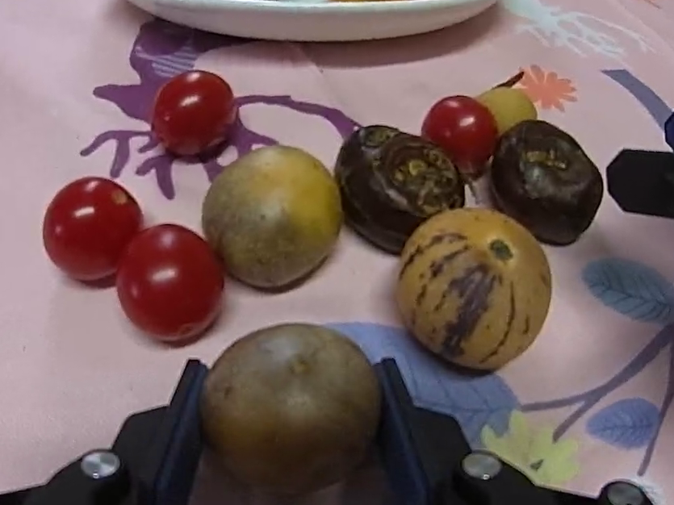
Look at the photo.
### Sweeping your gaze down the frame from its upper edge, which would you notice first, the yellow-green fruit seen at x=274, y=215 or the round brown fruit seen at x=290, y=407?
the yellow-green fruit

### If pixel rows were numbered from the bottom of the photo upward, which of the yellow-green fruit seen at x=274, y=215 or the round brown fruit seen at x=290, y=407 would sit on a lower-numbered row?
the round brown fruit

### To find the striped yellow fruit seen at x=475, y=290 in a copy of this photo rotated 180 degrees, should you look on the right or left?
left

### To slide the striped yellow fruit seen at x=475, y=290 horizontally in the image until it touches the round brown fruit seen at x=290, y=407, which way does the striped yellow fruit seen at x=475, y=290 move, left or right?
left

